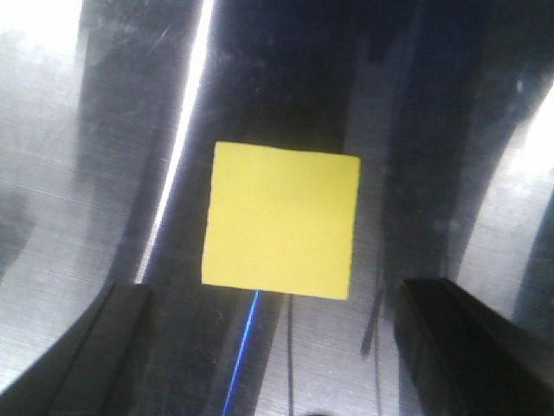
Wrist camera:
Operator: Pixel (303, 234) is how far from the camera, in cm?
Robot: Its depth is about 17.8 centimetres.
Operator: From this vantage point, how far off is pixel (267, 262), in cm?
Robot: That's 17.8 centimetres.
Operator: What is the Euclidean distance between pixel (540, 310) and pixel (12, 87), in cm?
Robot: Around 30.9 centimetres.
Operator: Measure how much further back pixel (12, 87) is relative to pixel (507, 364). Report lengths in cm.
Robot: By about 16.3 centimetres.
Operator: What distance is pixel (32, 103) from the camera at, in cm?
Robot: 23.6 centimetres.
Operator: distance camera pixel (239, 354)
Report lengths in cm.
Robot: Roughly 23.3 centimetres.
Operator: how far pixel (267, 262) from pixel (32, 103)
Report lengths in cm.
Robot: Somewhere around 16.1 centimetres.
